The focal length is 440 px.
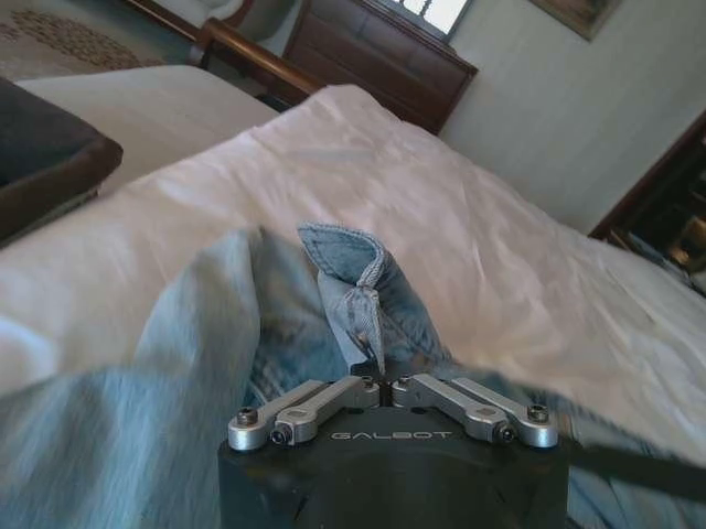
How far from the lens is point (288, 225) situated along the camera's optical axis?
0.56m

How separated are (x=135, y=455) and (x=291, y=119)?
2.640ft

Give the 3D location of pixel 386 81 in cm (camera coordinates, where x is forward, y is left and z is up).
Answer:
(281.8, -21.1, 122.8)

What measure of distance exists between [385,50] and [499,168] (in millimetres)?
1313

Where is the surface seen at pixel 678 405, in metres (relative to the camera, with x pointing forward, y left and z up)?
(0.740, -0.557, -0.232)

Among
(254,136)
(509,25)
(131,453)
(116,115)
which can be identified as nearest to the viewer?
(131,453)

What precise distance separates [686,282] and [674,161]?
5.151 ft

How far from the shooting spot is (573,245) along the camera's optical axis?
4.673ft

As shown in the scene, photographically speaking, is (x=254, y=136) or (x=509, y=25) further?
(x=509, y=25)

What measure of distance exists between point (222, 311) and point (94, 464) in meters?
0.10

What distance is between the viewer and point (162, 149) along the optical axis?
926mm

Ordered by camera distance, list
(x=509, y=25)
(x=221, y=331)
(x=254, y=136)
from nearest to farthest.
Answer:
(x=221, y=331) < (x=254, y=136) < (x=509, y=25)

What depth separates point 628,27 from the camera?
2896mm

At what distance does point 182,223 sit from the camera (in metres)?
0.42

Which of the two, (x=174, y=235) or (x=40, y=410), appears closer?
(x=40, y=410)

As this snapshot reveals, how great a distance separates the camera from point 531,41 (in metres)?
3.01

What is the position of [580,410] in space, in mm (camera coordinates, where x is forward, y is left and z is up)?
(459, -241, -149)

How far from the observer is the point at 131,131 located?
0.92 meters

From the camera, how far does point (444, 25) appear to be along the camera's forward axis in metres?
3.01

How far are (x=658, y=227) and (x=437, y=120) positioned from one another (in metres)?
1.90

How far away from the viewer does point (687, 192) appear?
3.11 meters

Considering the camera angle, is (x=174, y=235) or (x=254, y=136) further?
(x=254, y=136)

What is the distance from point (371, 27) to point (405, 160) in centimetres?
199.2
